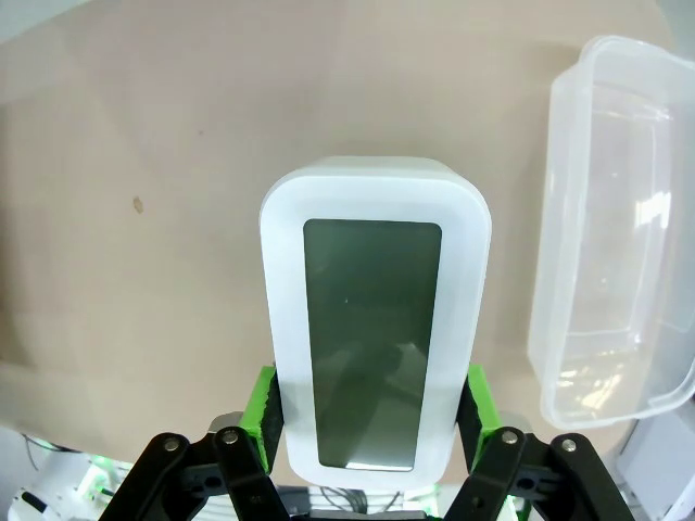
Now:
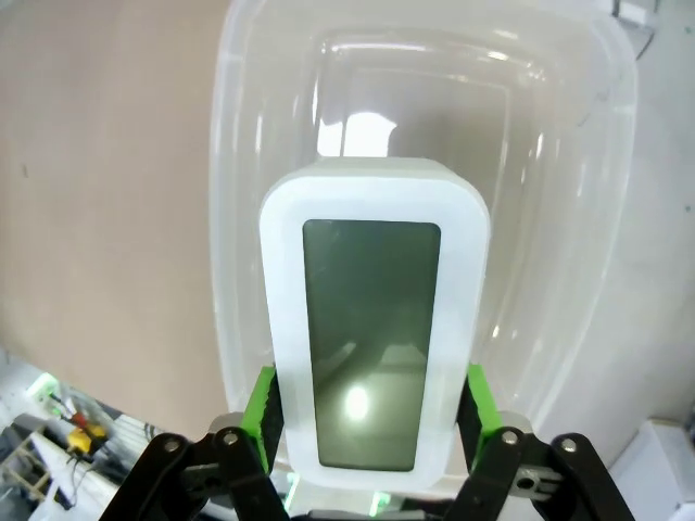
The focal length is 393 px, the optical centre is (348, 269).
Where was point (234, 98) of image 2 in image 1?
[586, 124]
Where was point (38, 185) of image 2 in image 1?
[168, 221]
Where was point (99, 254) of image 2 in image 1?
hidden
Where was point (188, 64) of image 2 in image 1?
[427, 87]
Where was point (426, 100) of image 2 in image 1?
[612, 133]
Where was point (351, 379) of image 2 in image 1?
moved
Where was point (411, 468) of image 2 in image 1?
moved
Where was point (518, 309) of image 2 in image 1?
[663, 273]
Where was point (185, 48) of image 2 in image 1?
[421, 71]
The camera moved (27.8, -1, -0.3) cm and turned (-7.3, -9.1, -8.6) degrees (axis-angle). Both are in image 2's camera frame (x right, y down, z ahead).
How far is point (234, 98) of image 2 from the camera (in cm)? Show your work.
Match in image 1: (586, 124)
Lens distortion: too large to triangulate
Estimated depth ~ 18.9 cm
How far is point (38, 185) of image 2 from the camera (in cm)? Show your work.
Match in image 1: (168, 221)
Lens distortion: too large to triangulate
Estimated depth ~ 37.2 cm
